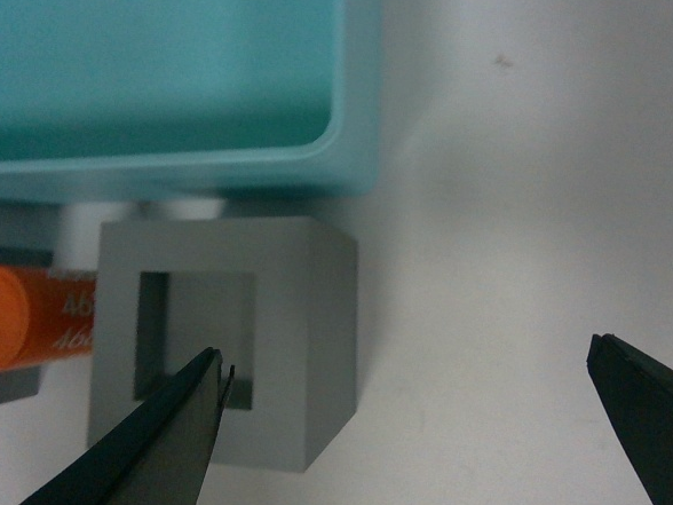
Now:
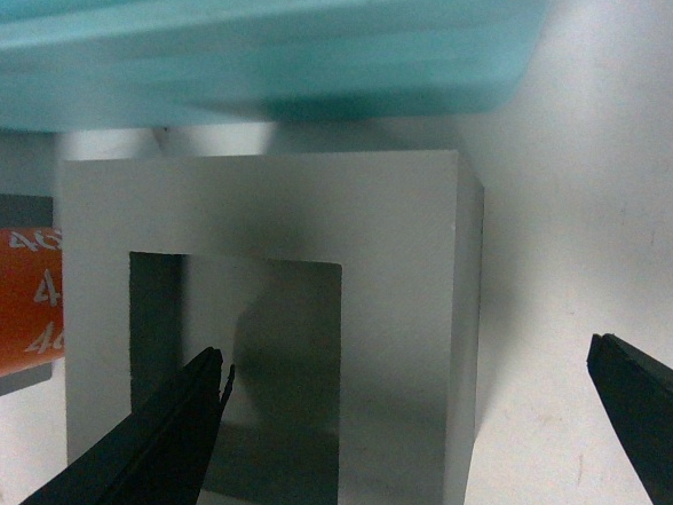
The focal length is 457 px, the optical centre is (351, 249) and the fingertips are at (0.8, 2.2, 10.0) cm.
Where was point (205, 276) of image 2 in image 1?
[180, 284]
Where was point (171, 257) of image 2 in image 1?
[162, 274]
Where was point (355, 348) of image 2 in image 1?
[263, 325]
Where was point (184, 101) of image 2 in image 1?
[166, 188]
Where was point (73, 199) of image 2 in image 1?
[106, 243]
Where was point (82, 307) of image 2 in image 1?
[108, 304]
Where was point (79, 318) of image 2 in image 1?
[105, 312]
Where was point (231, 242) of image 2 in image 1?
[197, 264]
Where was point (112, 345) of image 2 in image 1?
[126, 327]
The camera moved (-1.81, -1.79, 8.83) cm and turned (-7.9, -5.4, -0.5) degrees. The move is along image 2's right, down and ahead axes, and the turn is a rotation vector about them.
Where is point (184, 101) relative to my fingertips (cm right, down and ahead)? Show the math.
Same point in image 1: (166, 188)
Lens distortion: small
Without the rotation = (166, 188) rotated by (7.9, 5.4, 0.5) degrees = (211, 124)
Parallax in x = 211 - 184 = 27 px
Pixels from centre = 211 - 351 = -140 px
Depth = (focal length * move right - pixels from centre * move ahead) / parallax = (457 * (-1.81) - (-140) * 8.83) / 27 = (-827.17 - (-1236.2)) / 27 = 409.03 / 27 = 15.1 cm
Right of the camera = (x - centre x) * depth / focal length = (184 - 351) * 15.1 / 457 = -5.5 cm
Down from the camera = (y - centre y) * depth / focal length = (101 - 249) * 15.1 / 457 = -4.9 cm
Offset = (right, down, depth) - fingertips = (-5.5, -4.9, 15.1) - (0.8, 2.2, 10.0) = (-6.3, -7.1, 5.1) cm
Between the fingers? no
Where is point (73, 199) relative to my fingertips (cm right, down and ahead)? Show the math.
Same point in image 1: (106, 243)
Lens distortion: small
Without the rotation = (106, 243) rotated by (7.9, 5.4, 0.5) degrees = (157, 179)
Parallax in x = 157 - 73 = 84 px
Pixels from centre = 157 - 351 = -194 px
Depth = (focal length * move right - pixels from centre * move ahead) / parallax = (457 * (-1.81) - (-194) * 8.83) / 84 = (-827.17 - (-1713.02)) / 84 = 885.85 / 84 = 10.5 cm
Right of the camera = (x - centre x) * depth / focal length = (73 - 351) * 10.5 / 457 = -6.4 cm
Down from the camera = (y - centre y) * depth / focal length = (199 - 249) * 10.5 / 457 = -1.1 cm
Offset = (right, down, depth) - fingertips = (-6.4, -1.1, 10.5) - (0.8, 2.2, 10.0) = (-7.2, -3.3, 0.5) cm
Between the fingers? no
